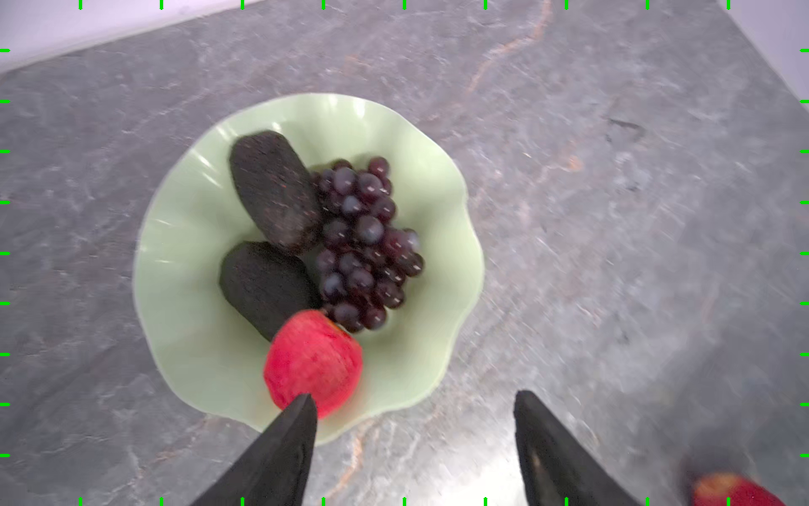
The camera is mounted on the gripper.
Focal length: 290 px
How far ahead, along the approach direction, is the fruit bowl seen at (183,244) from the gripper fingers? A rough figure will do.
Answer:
Approximately 0.12m.
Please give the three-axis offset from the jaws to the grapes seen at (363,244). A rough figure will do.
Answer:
Left: 0.03m, then up: 0.00m, then forward: 0.12m.
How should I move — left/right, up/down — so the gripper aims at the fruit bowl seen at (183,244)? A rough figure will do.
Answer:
Left: 0.16m, then up: 0.00m.
